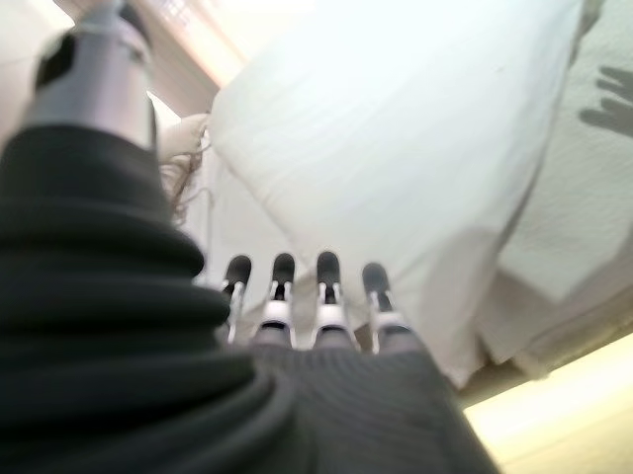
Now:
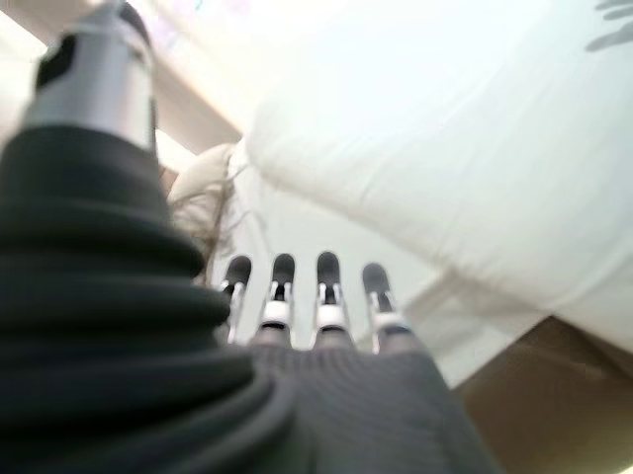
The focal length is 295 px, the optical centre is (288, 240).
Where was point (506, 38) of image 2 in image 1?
[388, 87]
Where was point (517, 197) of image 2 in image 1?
[352, 223]
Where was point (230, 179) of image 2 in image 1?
[201, 151]
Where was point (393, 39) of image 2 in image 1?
[331, 56]
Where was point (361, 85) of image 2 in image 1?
[297, 95]
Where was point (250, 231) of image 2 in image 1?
[202, 207]
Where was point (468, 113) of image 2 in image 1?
[344, 147]
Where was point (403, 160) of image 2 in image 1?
[297, 175]
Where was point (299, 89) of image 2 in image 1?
[254, 84]
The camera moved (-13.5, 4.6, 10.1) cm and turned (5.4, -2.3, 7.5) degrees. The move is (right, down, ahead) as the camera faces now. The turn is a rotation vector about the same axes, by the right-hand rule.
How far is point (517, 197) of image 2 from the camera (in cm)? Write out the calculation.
Same point in image 1: (352, 223)
Lens distortion: small
With the camera's turn undone = (352, 223) rotated by (-5.4, 2.3, -7.5) degrees = (363, 242)
Shift in x = 363 - 517 = -154 px
Pixels from centre = 363 - 288 = 75 px
Depth = (focal length * move right - pixels from centre * move ahead) / shift = (295 * (-13.5) - 75 * 10.1) / (-154) = (-3982.5 - 757.5) / (-154) = -4740 / (-154) = 30.8 cm
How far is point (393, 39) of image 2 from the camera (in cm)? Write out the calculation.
Same point in image 1: (331, 56)
Lens distortion: small
With the camera's turn undone = (331, 56) rotated by (-5.4, 2.3, -7.5) degrees = (319, 87)
Shift in x = 319 - 393 = -74 px
Pixels from centre = 319 - 288 = 31 px
Depth = (focal length * move right - pixels from centre * move ahead) / shift = (295 * (-13.5) - 31 * 10.1) / (-74) = (-3982.5 - 313.1) / (-74) = -4295.6 / (-74) = 58.0 cm
